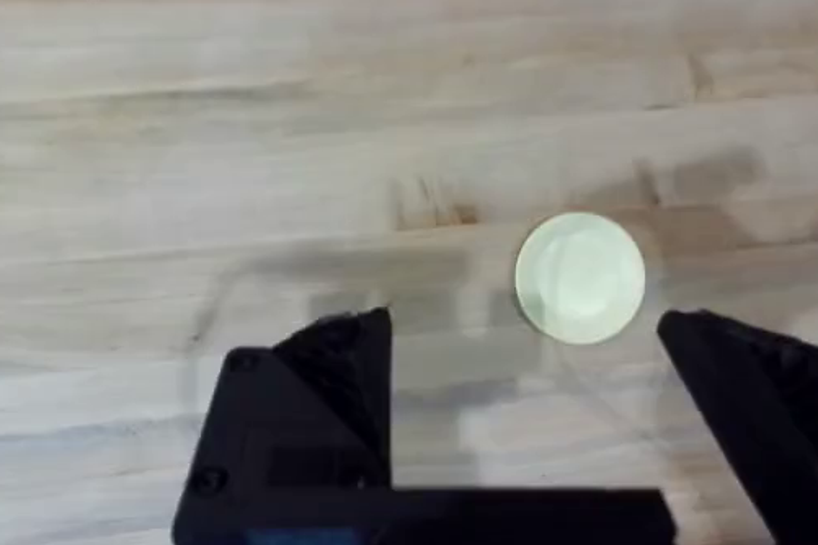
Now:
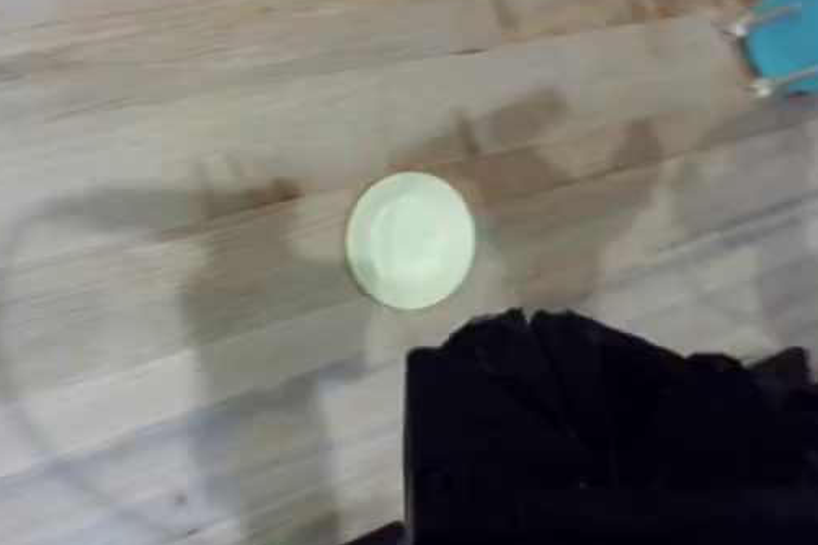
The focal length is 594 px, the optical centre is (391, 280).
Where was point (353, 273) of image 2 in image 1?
[517, 299]
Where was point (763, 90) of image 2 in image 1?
out of view
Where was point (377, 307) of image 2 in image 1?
[538, 335]
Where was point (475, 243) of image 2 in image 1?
[644, 292]
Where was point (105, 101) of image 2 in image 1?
[330, 125]
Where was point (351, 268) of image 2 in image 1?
[516, 294]
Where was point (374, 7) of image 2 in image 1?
[571, 62]
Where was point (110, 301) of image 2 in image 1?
[304, 287]
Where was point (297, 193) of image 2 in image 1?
[476, 219]
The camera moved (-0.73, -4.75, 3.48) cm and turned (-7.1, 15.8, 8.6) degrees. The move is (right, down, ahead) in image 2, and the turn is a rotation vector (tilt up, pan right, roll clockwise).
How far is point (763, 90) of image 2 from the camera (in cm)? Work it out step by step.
Match in image 1: out of view, so can't triangulate
Depth ≈ 61.6 cm
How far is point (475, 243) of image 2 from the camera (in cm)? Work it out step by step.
Match in image 1: (644, 292)
Lens distortion: small
Without the rotation = (644, 292) rotated by (7.1, -15.8, -8.6) degrees = (462, 196)
Shift in y = 196 - 243 = -47 px
Pixels from centre = 196 - 280 = -84 px
Depth = (focal length · move down - pixels from centre · move ahead) / shift = (594 · (-4.75) - (-84) · 3.48) / (-47) = (-2821.5 - (-292.32)) / (-47) = -2529.18 / (-47) = 53.8 cm
